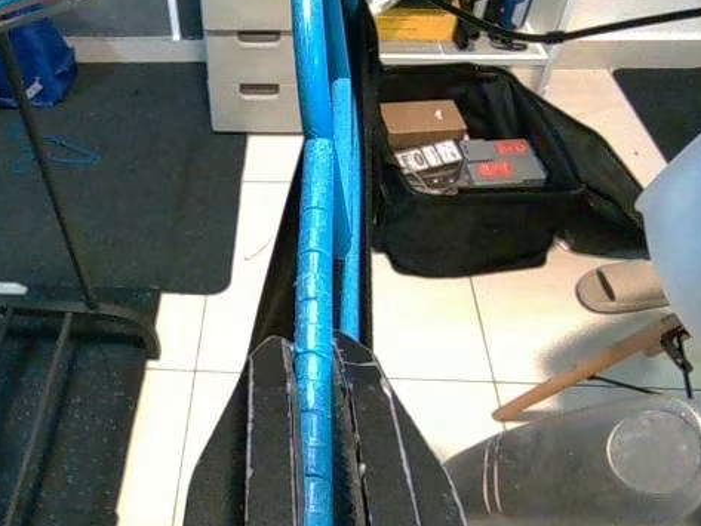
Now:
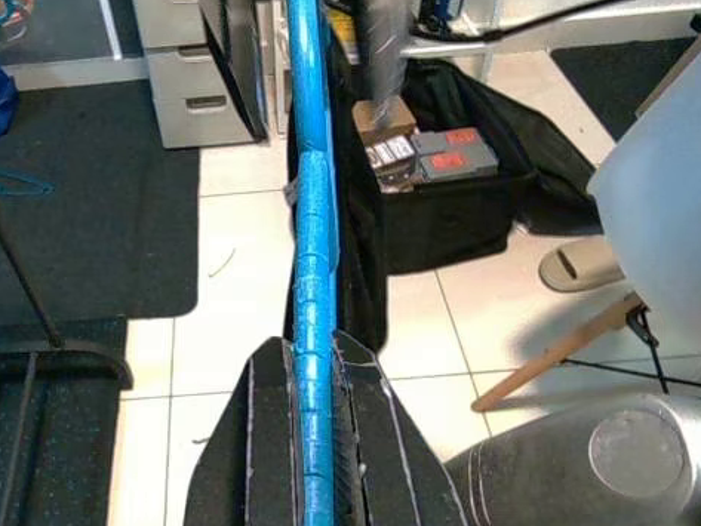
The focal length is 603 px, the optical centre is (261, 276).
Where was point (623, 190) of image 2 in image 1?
[672, 207]
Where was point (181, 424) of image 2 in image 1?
[202, 398]
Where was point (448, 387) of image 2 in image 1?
[471, 392]
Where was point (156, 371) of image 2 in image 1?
[183, 344]
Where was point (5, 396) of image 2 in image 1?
[37, 352]
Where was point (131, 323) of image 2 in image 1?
[164, 296]
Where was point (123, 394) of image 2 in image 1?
[150, 363]
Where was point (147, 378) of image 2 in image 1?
[174, 351]
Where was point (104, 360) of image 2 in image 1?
[135, 328]
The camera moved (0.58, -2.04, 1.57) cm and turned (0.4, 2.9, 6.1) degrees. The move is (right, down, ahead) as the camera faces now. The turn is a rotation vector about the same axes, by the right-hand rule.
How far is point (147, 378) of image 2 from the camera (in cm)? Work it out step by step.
In image 1: (174, 351)
Lens distortion: small
Corrected for the turn = (174, 351) rotated by (-0.4, -2.9, -6.1) degrees = (151, 366)
Disparity in y = 366 − 378 = -12 px
Pixels from centre = 366 − 276 = 90 px
Depth = (focal length × move down − pixels from centre × move ahead) ÷ disparity = (603 × (-2.04) − 90 × 1.57) ÷ (-12) = (-1230.12 − 141.3) ÷ (-12) = -1371.42 ÷ (-12) = 114.3 cm
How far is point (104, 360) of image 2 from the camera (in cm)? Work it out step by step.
In image 1: (135, 328)
Lens distortion: small
Corrected for the turn = (135, 328) rotated by (-0.4, -2.9, -6.1) degrees = (109, 348)
Disparity in y = 348 − 360 = -12 px
Pixels from centre = 348 − 276 = 72 px
Depth = (focal length × move down − pixels from centre × move ahead) ÷ disparity = (603 × (-2.04) − 72 × 1.57) ÷ (-12) = (-1230.12 − 113.04) ÷ (-12) = -1343.16 ÷ (-12) = 111.9 cm
